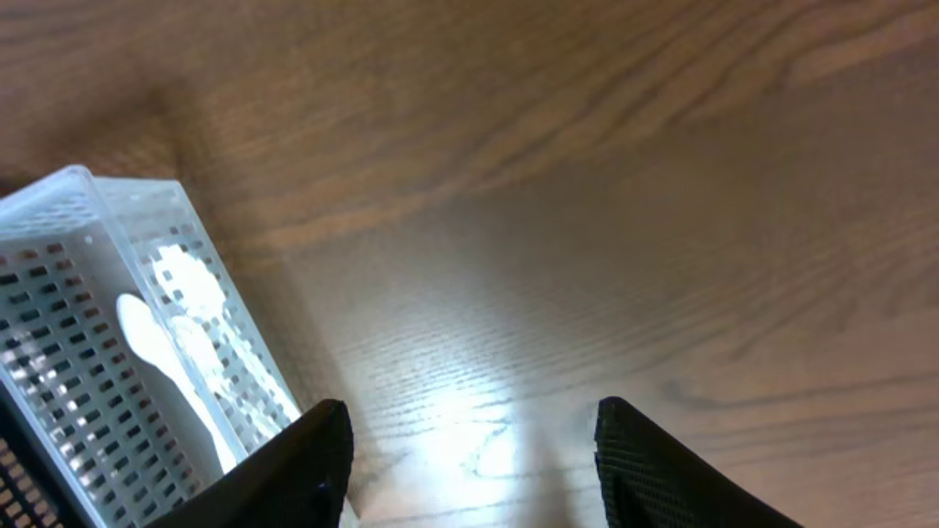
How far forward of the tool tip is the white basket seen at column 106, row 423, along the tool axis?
approximately 19 cm

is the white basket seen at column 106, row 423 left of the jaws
yes

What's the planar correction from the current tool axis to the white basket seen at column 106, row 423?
26 cm left / 18 cm down

